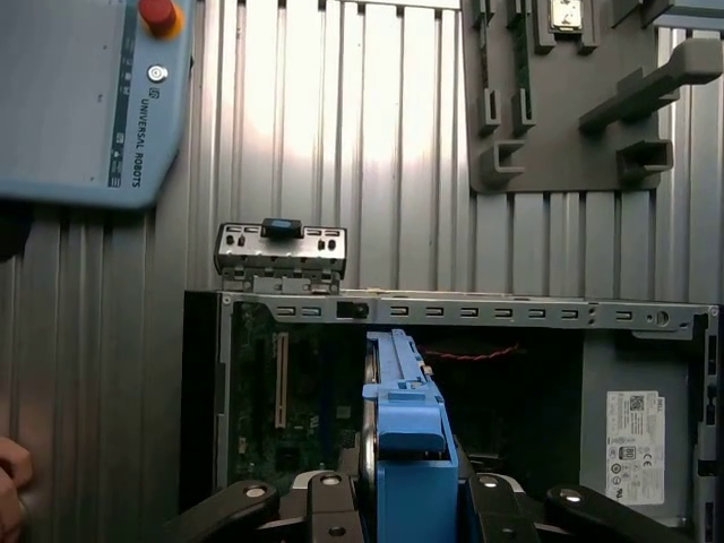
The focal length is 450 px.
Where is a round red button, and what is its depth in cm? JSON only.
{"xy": [162, 23], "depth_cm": 38.3}
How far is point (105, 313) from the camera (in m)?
0.426
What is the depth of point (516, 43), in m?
0.451
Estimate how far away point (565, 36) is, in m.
0.458
